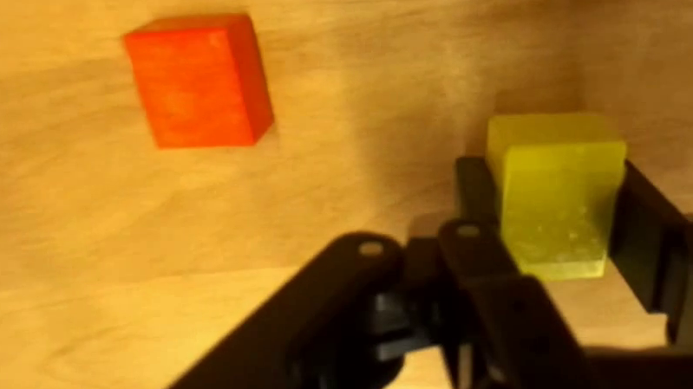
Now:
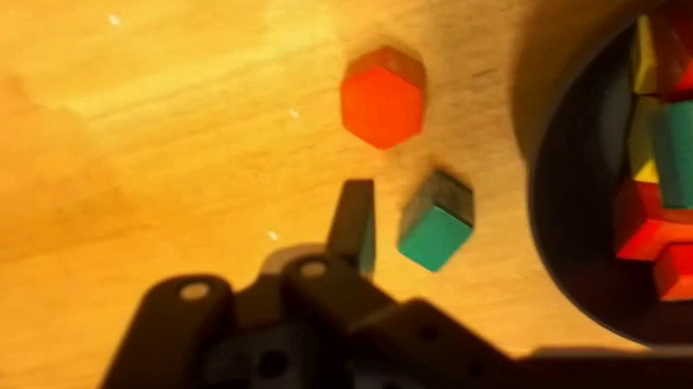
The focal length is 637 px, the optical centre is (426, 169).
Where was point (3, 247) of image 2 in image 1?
out of view
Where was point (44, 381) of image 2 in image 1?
out of view
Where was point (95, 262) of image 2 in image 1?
out of view
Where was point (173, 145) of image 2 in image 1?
out of view
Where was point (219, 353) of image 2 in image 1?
on the gripper
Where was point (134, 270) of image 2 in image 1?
out of view
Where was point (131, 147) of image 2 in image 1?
out of view
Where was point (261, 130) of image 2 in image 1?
out of view
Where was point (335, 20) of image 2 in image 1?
out of view
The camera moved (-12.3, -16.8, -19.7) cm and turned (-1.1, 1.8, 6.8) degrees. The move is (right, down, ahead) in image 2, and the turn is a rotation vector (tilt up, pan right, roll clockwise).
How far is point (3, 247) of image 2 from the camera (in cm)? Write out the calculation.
In image 1: out of view, so can't triangulate
Estimated depth ≈ 34.6 cm
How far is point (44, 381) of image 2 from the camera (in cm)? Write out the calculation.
In image 1: out of view, so can't triangulate
Estimated depth ≈ 39.0 cm
